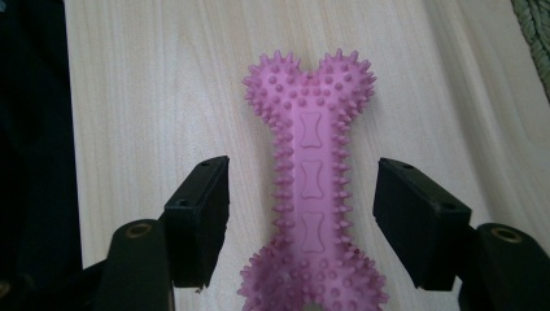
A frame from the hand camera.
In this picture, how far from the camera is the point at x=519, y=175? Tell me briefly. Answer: Maybe 13.4 cm.
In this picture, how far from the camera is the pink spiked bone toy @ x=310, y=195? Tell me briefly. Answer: Maybe 11.3 cm.
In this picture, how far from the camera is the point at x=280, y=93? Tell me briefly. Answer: Maybe 12.2 cm.
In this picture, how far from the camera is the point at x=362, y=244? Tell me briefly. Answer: Maybe 13.5 cm.
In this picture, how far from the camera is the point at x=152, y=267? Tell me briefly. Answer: Maybe 5.5 cm.
